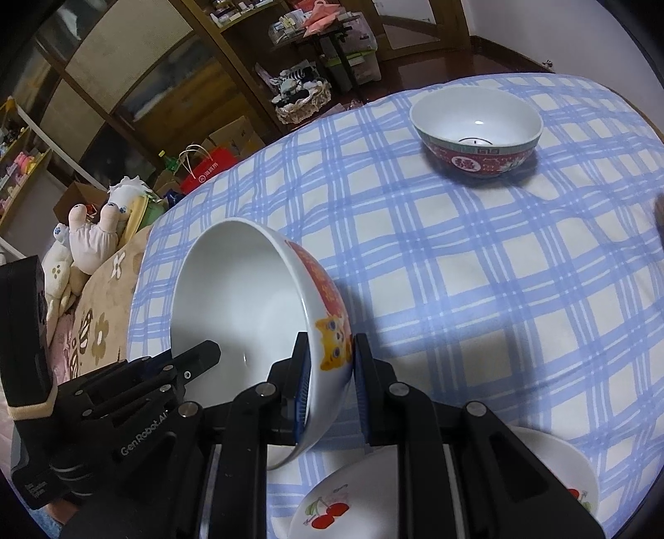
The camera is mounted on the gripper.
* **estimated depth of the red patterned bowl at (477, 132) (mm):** 189
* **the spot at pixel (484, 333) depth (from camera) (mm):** 130
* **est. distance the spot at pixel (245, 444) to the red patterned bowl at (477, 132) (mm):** 279
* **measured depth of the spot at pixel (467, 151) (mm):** 140
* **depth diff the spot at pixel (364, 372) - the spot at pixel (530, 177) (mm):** -67
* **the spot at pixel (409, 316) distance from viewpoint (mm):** 156
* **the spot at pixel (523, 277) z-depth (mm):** 130
